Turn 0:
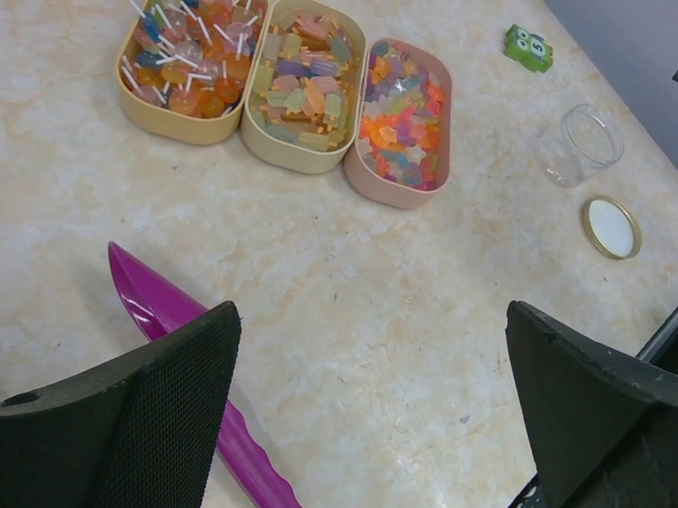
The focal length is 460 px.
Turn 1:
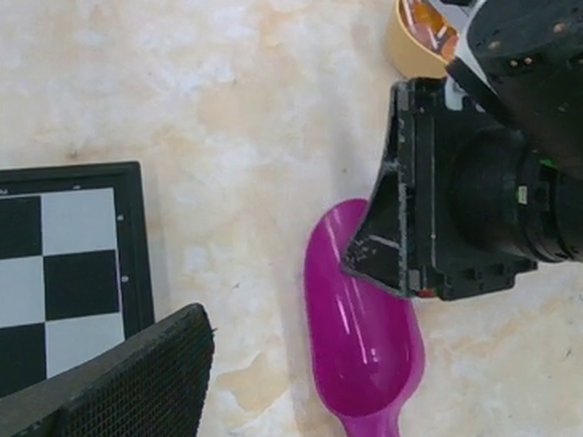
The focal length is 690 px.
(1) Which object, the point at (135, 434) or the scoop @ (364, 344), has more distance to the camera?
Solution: scoop @ (364, 344)
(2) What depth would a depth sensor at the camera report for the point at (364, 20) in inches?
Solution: 19.6
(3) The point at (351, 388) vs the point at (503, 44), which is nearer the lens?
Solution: point at (503, 44)
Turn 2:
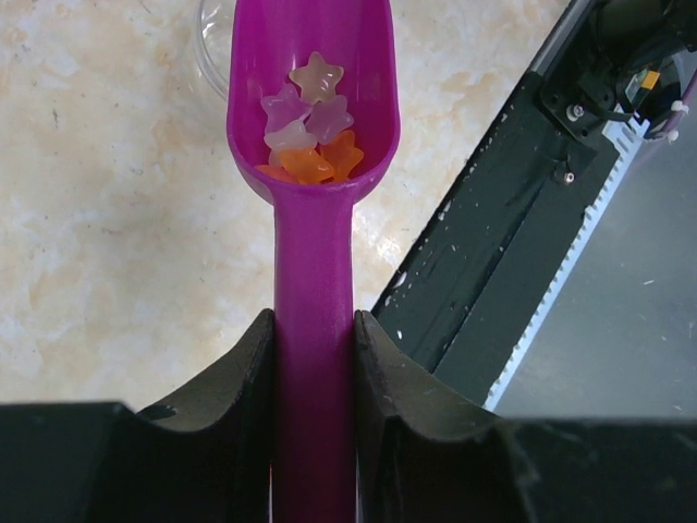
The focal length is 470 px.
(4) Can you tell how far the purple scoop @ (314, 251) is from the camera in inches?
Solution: 5.1
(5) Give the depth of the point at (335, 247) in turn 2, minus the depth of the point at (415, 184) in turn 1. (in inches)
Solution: -6.8
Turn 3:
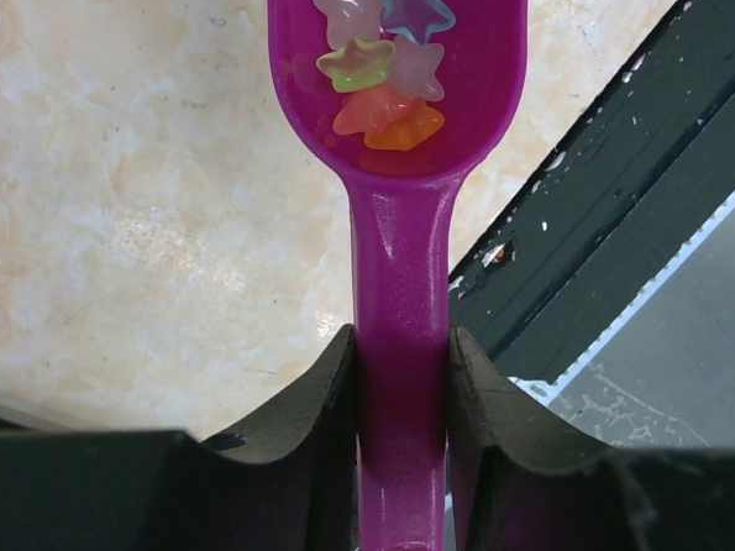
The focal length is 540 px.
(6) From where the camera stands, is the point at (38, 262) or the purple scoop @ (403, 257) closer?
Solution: purple scoop @ (403, 257)
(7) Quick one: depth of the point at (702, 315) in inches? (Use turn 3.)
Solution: 14.5
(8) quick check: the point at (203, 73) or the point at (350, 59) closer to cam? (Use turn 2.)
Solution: point at (350, 59)
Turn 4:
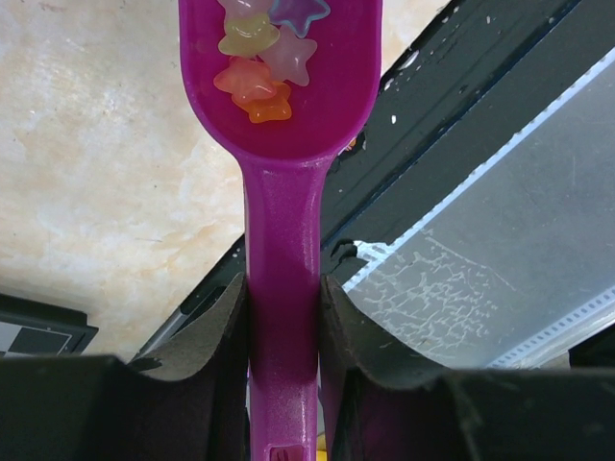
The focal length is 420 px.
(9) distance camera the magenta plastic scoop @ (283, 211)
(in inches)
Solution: 4.7
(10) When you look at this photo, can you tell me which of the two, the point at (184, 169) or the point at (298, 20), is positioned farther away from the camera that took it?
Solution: point at (184, 169)
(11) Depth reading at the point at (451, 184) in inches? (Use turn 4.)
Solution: 13.3
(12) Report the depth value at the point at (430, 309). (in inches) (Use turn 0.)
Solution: 16.8
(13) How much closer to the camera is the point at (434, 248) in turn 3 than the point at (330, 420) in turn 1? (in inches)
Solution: 10.2
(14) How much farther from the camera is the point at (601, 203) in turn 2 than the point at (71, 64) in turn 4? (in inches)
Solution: 8.4
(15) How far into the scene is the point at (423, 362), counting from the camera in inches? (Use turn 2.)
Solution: 13.9
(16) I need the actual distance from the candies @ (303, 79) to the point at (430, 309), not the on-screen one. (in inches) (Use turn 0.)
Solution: 10.0
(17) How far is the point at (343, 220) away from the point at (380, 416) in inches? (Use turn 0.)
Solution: 7.0
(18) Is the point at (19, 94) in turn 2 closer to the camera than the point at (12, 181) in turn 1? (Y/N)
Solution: Y.
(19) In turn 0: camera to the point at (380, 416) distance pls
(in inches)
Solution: 14.8
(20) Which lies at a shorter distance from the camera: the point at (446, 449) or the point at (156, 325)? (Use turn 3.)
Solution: point at (446, 449)
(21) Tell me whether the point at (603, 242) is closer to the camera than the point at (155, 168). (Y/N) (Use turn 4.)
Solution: N.
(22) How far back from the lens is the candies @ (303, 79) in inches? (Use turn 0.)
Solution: 17.6
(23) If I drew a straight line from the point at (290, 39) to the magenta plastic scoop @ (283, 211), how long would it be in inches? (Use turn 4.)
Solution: 1.9
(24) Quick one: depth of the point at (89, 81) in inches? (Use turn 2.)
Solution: 10.3
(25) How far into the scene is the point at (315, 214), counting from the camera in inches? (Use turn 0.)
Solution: 16.9
